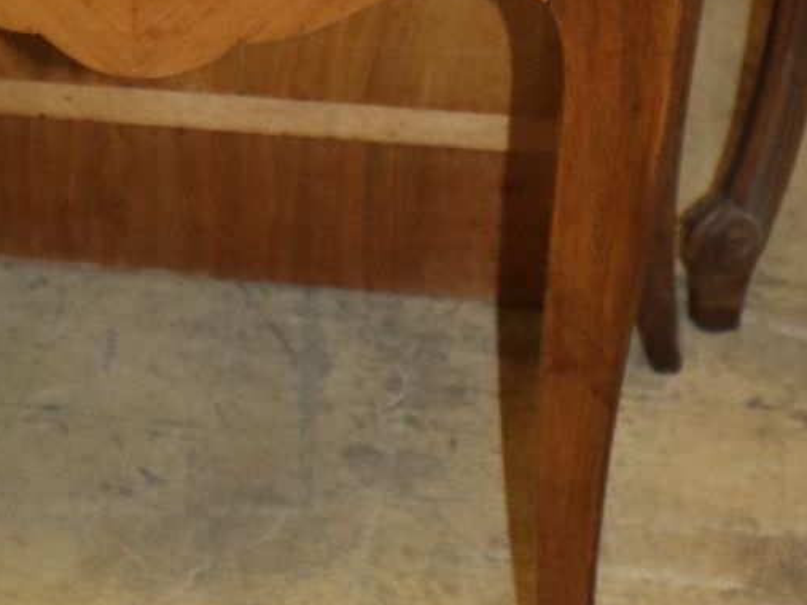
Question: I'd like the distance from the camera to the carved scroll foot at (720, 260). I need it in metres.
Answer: 1.906 metres, roughly.

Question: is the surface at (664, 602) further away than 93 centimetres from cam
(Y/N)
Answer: Y.

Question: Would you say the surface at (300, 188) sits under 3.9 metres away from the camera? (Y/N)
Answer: Y.

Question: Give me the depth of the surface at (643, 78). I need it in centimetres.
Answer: 145.4 centimetres or so.

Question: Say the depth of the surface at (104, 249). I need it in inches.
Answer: About 77.0 inches.

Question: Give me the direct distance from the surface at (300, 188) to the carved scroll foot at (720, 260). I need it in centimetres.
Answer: Best guess: 19.4 centimetres.

